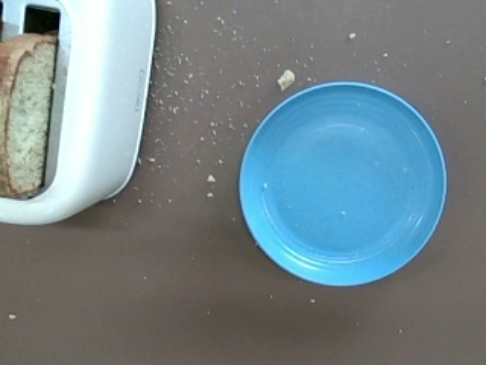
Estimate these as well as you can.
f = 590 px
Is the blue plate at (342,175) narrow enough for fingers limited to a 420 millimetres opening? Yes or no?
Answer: Yes
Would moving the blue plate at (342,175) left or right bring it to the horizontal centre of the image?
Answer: Left
